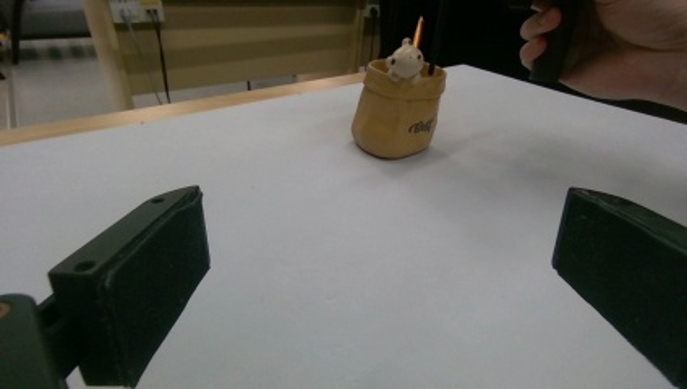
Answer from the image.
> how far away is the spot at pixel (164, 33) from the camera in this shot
About 136.8 centimetres.
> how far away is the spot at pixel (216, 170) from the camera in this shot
About 30.0 centimetres.
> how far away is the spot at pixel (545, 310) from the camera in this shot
About 20.0 centimetres.
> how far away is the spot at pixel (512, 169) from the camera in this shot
About 34.3 centimetres.
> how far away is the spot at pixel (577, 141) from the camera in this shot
About 41.5 centimetres.
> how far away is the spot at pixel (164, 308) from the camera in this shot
About 7.3 centimetres.
